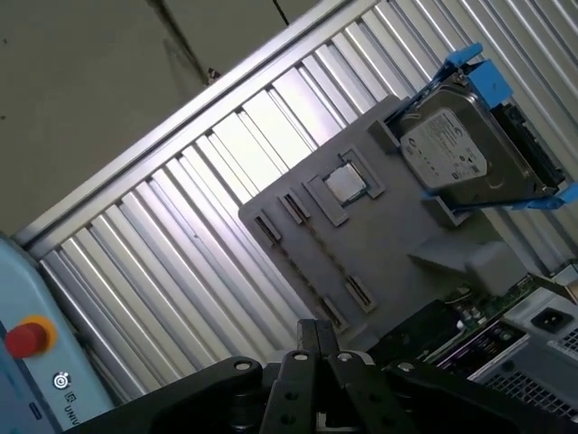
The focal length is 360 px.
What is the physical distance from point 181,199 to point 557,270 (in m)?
0.41

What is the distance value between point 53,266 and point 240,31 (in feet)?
2.56

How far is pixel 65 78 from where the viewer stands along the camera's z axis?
1035 mm

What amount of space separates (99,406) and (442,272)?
361 mm

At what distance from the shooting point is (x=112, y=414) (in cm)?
8.3

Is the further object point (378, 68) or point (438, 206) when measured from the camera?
point (378, 68)

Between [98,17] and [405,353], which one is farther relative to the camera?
[98,17]

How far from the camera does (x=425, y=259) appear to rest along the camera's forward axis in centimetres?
32.6

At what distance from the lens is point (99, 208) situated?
1.210 ft

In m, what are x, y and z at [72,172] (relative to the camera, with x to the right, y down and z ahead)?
(-0.618, -0.138, 1.008)

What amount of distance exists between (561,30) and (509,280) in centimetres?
31.1

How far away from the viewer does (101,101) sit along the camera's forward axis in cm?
102.4

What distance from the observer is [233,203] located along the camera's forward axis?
0.37m

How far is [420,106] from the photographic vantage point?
27.7cm

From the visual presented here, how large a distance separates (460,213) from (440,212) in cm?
1.8

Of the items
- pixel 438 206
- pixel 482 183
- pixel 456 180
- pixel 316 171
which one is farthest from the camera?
pixel 316 171

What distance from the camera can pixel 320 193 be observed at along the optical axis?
0.36 meters

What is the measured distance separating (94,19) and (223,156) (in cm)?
96.5

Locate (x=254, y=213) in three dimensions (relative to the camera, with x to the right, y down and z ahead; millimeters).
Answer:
(-34, -7, 346)

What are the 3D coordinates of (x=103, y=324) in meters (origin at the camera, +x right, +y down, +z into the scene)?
(-0.195, 0.108, 0.371)

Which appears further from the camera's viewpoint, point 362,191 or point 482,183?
point 362,191

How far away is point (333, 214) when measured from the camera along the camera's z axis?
0.36 metres

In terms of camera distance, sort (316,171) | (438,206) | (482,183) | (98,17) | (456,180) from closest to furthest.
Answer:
1. (482,183)
2. (456,180)
3. (438,206)
4. (316,171)
5. (98,17)
